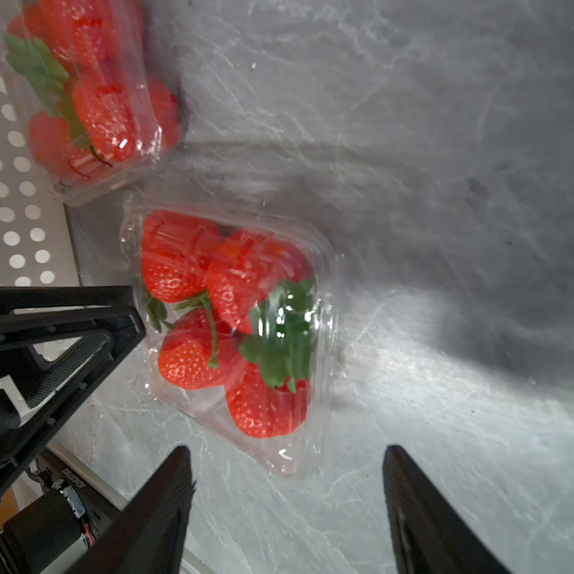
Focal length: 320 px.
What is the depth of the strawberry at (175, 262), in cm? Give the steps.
Physical size ≈ 3.9 cm
Endpoints: (166, 302), (187, 215)
Size in pixels = √((187 − 166)² + (302 − 215)²) = 89 px
Distance from the camera = focal length × physical size / size in pixels = 320 × 3.9 / 89 = 14.0 cm
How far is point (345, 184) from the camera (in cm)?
12.5
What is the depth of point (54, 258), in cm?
24.2
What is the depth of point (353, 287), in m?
0.13
